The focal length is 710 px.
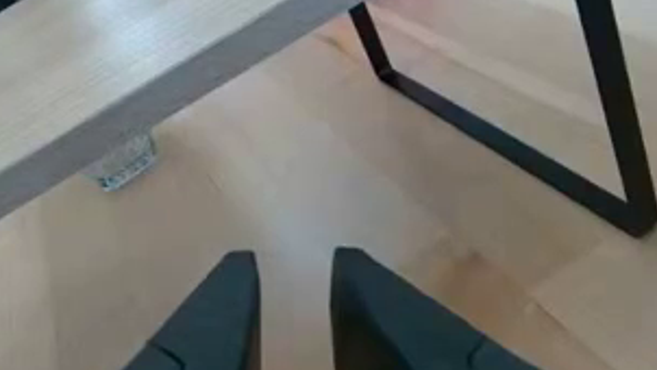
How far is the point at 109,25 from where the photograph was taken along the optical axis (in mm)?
225

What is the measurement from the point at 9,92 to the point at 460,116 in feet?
0.736

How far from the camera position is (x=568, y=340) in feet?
0.797

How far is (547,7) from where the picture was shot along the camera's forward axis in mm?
414

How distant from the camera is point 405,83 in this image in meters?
0.407

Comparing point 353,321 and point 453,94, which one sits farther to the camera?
point 453,94

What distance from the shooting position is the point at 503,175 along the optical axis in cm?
31.8

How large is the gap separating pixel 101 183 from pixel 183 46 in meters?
0.297

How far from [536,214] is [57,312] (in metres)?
0.237

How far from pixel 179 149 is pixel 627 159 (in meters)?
0.279

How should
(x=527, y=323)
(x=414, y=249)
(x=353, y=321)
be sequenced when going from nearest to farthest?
(x=353, y=321)
(x=527, y=323)
(x=414, y=249)

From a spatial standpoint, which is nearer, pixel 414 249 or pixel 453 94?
pixel 414 249

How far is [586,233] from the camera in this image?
10.88 inches

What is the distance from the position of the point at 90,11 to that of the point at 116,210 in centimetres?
19.1

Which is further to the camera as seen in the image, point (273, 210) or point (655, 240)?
point (273, 210)

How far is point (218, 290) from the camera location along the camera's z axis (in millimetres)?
87

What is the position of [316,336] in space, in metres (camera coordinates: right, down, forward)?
(-0.006, 0.060, 0.284)

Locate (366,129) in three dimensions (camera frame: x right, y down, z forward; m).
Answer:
(0.019, -0.030, 0.385)

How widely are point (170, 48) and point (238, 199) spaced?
0.643 feet

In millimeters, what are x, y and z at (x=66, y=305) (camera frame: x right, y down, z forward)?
(-138, 64, 358)

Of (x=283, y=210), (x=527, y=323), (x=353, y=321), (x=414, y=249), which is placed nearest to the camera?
(x=353, y=321)

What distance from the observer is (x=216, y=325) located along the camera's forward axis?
0.076 m

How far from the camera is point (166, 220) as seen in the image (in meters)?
0.385
